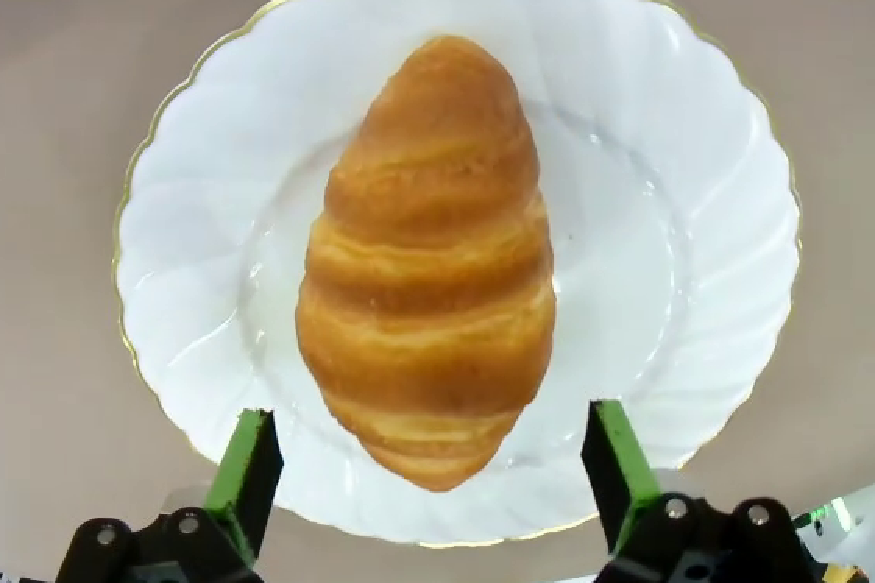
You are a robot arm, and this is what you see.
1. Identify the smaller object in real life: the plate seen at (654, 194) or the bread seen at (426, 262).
the bread
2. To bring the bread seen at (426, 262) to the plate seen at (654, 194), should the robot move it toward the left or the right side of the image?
right
